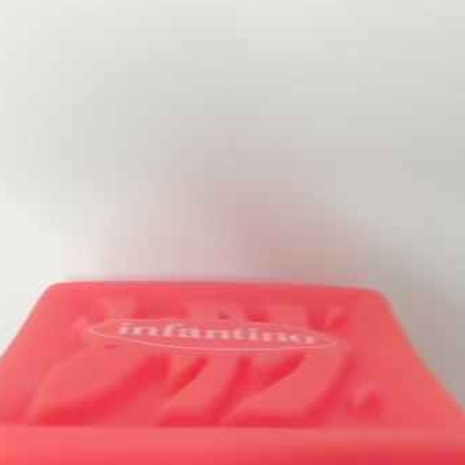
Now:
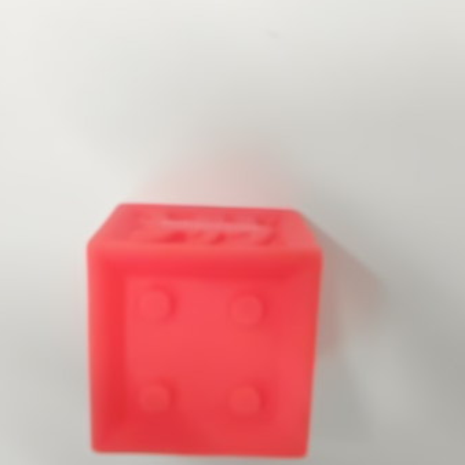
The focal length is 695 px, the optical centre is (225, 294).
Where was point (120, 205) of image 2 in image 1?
[53, 288]
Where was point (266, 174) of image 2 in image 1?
[321, 222]
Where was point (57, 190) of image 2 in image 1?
out of view
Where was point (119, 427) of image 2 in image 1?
out of view
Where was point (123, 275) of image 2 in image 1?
out of view
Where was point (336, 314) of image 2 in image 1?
hidden
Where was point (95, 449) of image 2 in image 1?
out of view
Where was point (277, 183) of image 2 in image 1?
[341, 239]
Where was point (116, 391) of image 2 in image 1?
out of view
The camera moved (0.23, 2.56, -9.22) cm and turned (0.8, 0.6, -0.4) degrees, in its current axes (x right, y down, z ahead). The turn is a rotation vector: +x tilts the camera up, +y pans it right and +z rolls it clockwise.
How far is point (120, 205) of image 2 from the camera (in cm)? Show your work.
Same point in image 1: (53, 288)
Lens distortion: small
Corrected for the turn = (53, 288) rotated by (-0.8, -0.6, 0.4) degrees = (45, 296)
Disparity in y = 296 - 205 = 91 px
Pixels from centre = 296 - 294 = 2 px
Depth = (focal length · move down - pixels from centre · move ahead) / disparity = (695 · 2.56 - 2 · (-9.22)) / 91 = (1779.2 - (-18.44)) / 91 = 1797.64 / 91 = 19.8 cm
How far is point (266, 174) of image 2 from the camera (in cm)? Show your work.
Same point in image 1: (321, 222)
Lens distortion: small
Corrected for the turn = (321, 222) rotated by (-0.8, -0.6, 0.4) degrees = (314, 233)
Disparity in y = 233 - 174 = 59 px
Pixels from centre = 233 - 294 = -61 px
Depth = (focal length · move down - pixels from centre · move ahead) / disparity = (695 · 2.56 - (-61) · (-9.22)) / 59 = (1779.2 - 562.42) / 59 = 1216.78 / 59 = 20.6 cm
